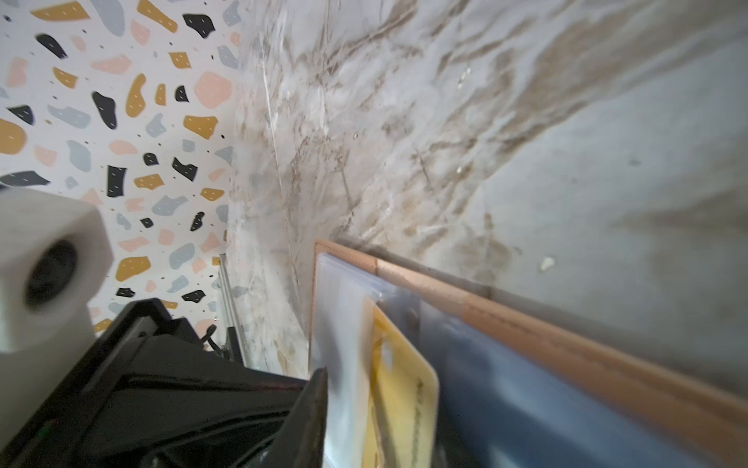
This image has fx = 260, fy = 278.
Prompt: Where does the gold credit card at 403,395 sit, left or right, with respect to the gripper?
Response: Right

